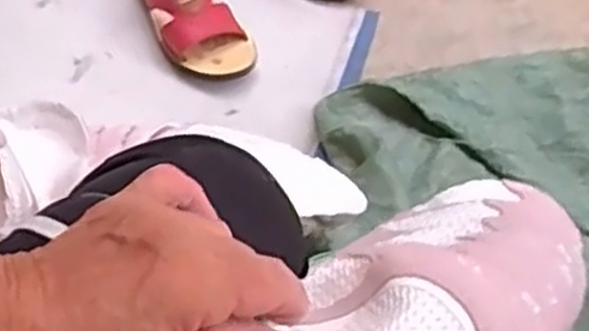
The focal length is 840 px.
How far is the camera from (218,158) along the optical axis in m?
0.398

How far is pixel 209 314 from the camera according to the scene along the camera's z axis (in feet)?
0.923

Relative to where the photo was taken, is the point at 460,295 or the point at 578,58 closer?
the point at 460,295

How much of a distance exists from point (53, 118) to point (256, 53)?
1.095 ft

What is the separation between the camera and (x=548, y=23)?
1000 mm

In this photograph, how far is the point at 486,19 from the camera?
39.47 inches

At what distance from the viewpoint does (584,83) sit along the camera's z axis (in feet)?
3.087

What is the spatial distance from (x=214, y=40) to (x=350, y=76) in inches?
6.07

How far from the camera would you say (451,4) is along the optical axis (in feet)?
3.323

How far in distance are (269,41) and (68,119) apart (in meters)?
0.359

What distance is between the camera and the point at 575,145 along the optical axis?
92.3 cm

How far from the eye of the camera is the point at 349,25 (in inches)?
37.95

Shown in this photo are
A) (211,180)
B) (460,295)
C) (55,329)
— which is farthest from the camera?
(211,180)

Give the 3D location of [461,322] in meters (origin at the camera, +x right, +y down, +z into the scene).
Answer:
(0.065, 0.062, 0.349)

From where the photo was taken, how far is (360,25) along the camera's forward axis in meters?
0.969

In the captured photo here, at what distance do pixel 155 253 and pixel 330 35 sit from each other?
2.302 feet

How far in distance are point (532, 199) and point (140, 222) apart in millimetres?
270

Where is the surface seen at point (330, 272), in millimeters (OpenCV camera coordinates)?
(15, 48, 386)

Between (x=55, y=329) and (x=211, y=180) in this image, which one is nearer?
(x=55, y=329)

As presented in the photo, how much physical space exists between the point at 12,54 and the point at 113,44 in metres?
0.113

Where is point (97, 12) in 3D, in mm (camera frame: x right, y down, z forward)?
(-221, -173, 931)

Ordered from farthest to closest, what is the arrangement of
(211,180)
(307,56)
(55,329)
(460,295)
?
(307,56) → (211,180) → (460,295) → (55,329)

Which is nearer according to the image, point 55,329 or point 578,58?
point 55,329
